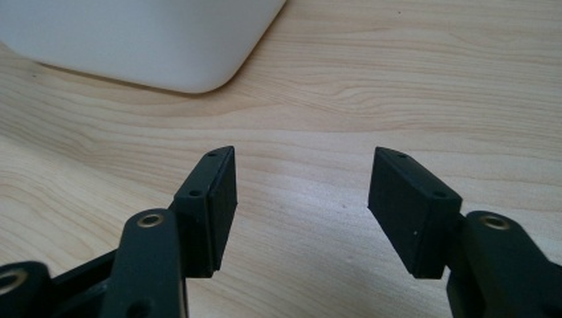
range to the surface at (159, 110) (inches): 8.5
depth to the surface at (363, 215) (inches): 5.8
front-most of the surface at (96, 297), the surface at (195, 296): surface at (96, 297)
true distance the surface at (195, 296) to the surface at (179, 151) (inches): 3.6
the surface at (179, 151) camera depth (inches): 7.5
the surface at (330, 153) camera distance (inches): 6.8
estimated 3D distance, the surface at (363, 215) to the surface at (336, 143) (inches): 1.9
